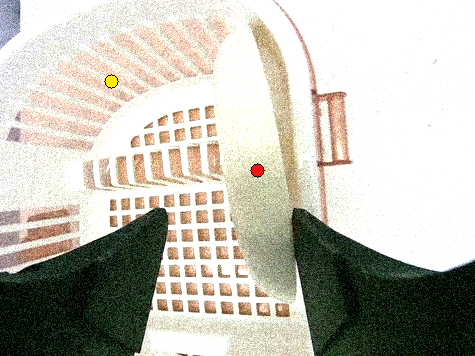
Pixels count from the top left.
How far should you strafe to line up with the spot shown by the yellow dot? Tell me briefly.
Around 124 mm to the left.
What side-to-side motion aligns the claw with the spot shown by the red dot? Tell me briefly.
About 14 mm to the right, I think.
